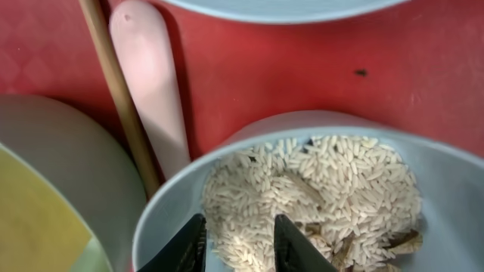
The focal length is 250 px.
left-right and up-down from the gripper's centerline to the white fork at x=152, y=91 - 0.03 m left, 0.05 m up
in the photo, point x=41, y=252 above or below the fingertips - below
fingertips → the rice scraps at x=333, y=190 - 0.04 m
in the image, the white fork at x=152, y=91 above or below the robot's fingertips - above
